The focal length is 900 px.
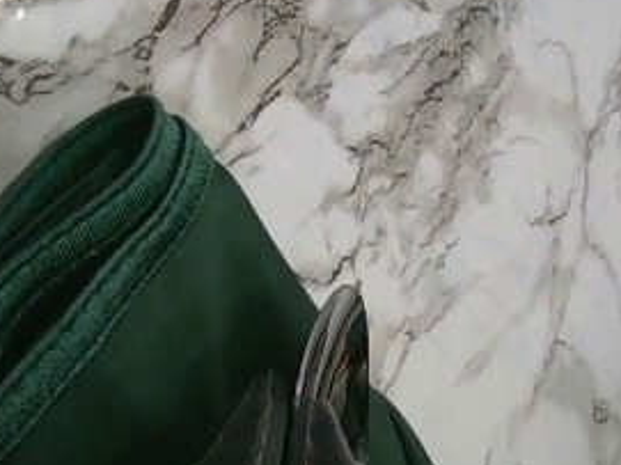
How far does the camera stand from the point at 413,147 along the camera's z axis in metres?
0.23

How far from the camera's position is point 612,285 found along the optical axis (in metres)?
0.31

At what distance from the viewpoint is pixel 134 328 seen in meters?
0.14

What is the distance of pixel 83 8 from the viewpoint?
0.17 metres

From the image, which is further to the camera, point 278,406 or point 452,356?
point 452,356

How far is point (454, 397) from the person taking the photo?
0.771 ft

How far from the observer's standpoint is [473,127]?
10.09 inches

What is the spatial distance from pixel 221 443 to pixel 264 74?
0.10m

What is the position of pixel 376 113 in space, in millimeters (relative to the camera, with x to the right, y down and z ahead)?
(16, -29, 224)

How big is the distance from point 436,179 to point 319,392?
0.358ft

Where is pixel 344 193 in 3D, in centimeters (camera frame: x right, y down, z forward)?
(0.8, -0.9, 21.2)

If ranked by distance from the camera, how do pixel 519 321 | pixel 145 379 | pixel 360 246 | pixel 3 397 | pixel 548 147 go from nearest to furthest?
pixel 3 397 → pixel 145 379 → pixel 360 246 → pixel 519 321 → pixel 548 147

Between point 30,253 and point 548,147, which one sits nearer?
point 30,253

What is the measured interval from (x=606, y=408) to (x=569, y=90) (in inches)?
4.28

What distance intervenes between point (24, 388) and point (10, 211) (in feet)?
0.11

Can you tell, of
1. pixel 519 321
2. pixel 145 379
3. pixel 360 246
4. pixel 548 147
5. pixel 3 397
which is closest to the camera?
pixel 3 397

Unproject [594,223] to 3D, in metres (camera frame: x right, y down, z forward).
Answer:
(0.098, -0.003, 0.308)

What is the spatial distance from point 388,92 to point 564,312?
0.10m

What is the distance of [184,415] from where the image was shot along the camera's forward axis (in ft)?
0.48

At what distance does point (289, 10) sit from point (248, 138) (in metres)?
0.03

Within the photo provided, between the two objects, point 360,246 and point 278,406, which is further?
point 360,246

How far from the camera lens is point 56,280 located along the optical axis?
0.13m

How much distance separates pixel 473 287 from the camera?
0.25 metres
